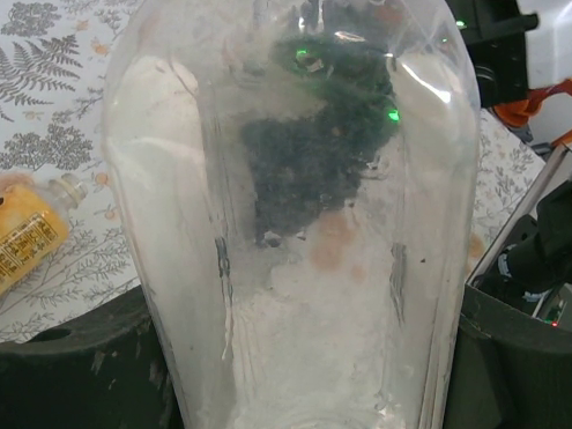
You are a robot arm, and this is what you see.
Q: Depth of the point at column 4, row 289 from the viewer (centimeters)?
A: I'd estimate 35.6 cm.
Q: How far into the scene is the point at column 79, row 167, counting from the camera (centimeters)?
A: Its depth is about 45.7 cm.
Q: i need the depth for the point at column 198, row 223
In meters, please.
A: The camera is 0.078 m from the point at column 198, row 223.
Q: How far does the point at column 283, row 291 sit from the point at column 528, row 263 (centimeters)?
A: Best guess: 50.3 cm.
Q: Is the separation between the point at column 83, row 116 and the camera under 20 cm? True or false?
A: false
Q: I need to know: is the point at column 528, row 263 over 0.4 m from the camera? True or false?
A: true
